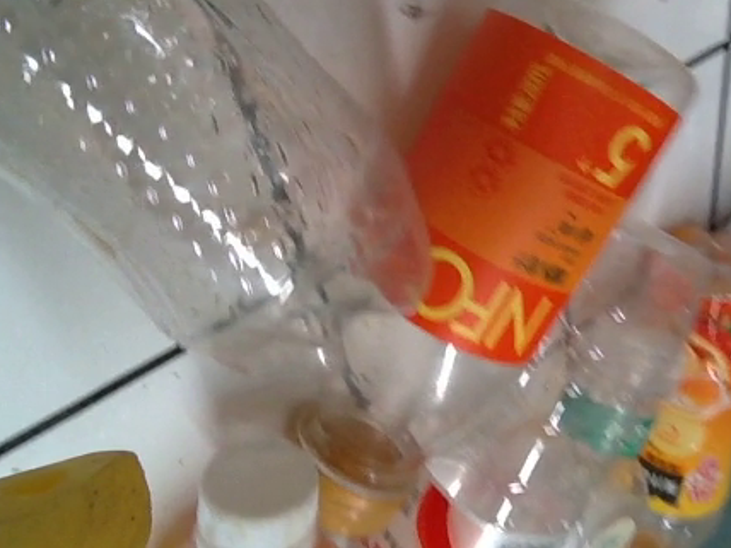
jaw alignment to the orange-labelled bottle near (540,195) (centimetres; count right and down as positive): +2.1, -1.2
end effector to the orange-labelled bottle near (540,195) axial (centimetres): 7.6
